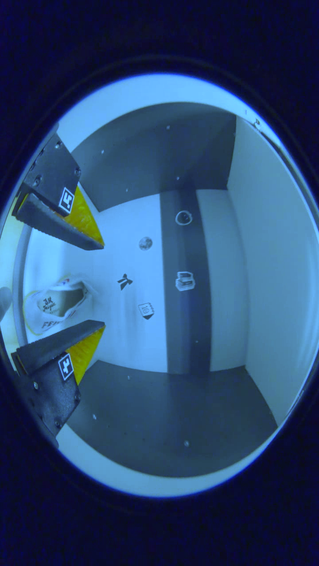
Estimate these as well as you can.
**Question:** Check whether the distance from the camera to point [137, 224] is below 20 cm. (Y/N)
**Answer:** N.

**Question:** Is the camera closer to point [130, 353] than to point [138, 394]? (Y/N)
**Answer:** N.

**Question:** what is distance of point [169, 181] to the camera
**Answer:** 30.9 cm.

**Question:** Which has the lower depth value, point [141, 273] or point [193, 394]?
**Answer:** Point [193, 394].

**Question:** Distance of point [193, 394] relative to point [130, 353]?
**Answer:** 22.0 cm.

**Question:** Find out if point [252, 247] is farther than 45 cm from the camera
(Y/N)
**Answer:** N.

